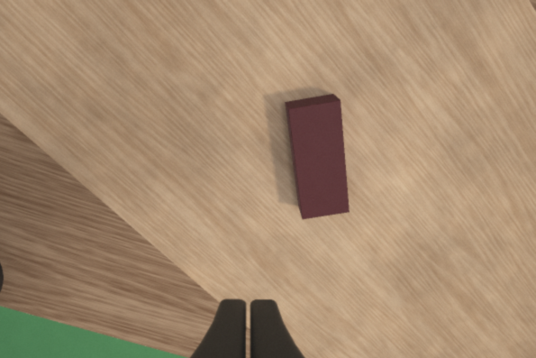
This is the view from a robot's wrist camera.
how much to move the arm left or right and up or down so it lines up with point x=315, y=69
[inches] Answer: To point right at point x=315, y=69, I need to shift 1.9 in right and 1.2 in up.
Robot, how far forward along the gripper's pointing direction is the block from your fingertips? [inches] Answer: The along-axis distance from the fingertips to the block works out to 9.0 in.
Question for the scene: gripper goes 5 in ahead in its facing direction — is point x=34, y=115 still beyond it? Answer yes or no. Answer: Yes
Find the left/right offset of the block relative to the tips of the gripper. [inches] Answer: The side offset from the fingertips to the block works out to 2.0 in right.
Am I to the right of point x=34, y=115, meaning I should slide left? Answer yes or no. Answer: Yes
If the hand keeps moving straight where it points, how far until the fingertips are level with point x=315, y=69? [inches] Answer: In the pointing direction, the distance still to close between the jaws and point x=315, y=69 is 10.1 in.
